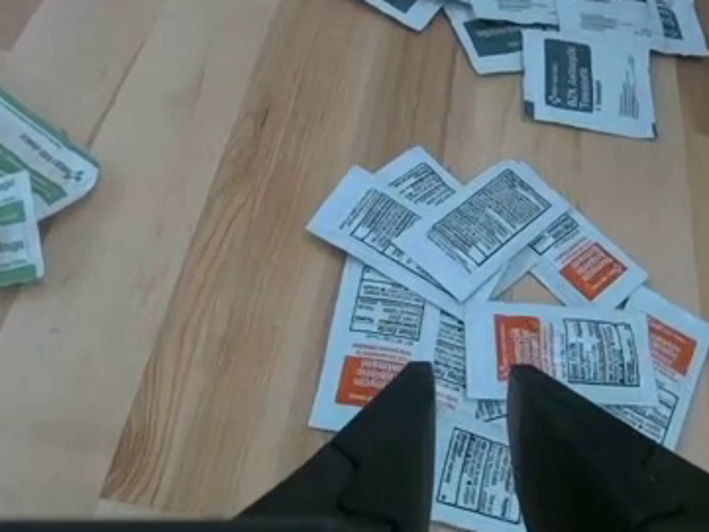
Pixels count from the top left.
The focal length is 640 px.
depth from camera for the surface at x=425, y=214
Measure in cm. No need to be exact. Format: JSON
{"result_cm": 22}

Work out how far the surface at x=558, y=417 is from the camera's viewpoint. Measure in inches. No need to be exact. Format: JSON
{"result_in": 3}

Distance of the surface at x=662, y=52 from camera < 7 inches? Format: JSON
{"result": false}

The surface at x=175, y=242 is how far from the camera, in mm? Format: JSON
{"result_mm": 213}

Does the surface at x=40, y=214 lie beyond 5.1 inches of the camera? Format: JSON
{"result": true}

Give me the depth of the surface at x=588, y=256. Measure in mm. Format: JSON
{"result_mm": 219}

